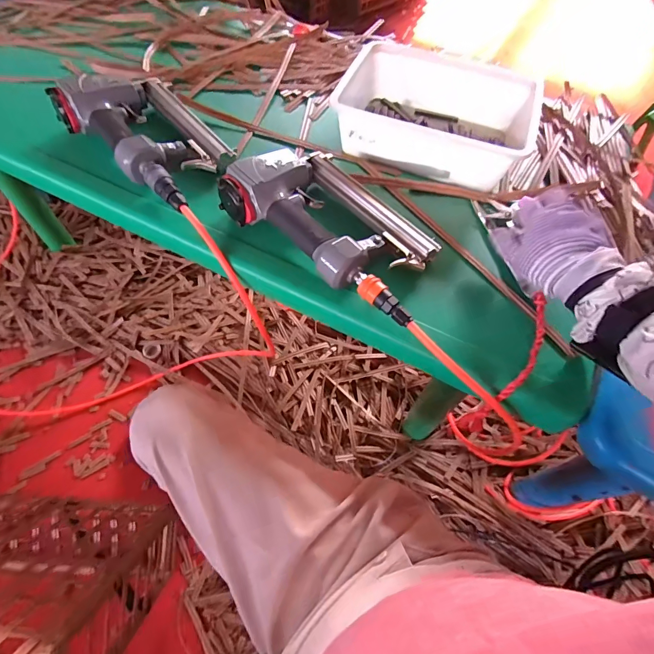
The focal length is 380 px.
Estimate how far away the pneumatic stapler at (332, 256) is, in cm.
45.3
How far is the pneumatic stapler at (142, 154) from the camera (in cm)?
52.4
